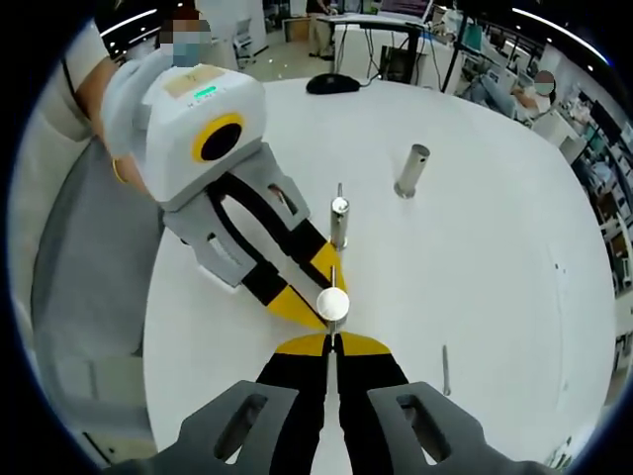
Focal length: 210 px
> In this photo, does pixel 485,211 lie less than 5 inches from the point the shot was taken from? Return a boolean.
False
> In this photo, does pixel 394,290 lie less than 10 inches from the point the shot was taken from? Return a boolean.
True
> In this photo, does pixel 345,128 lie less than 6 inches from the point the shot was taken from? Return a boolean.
False
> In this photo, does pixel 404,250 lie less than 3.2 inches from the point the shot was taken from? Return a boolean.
False
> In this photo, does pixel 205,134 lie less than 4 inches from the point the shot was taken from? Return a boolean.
True
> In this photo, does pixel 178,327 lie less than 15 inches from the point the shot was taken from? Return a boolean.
True
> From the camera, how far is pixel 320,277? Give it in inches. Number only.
6
